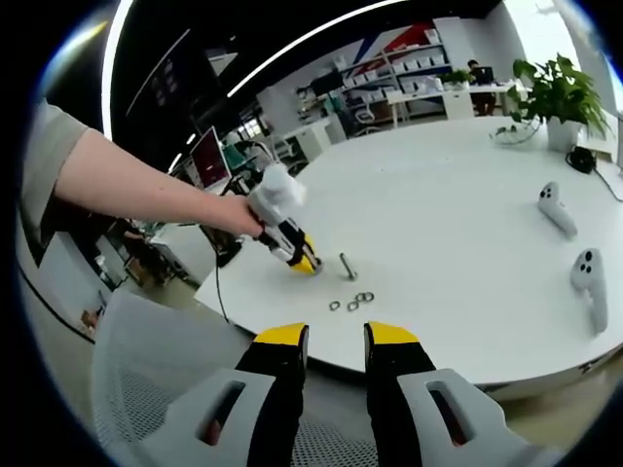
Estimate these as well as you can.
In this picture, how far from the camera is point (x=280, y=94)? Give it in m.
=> 4.85 m or so.
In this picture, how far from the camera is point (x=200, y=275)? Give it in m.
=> 1.97 m or so.
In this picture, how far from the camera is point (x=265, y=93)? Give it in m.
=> 4.86 m or so.
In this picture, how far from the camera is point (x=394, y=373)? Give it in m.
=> 0.06 m or so.
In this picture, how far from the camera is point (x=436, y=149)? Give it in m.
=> 0.63 m or so.
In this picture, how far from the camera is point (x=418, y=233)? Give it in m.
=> 0.37 m or so.
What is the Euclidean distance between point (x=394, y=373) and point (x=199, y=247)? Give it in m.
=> Best guess: 2.35 m.
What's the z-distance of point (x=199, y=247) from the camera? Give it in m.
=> It's about 1.93 m away.
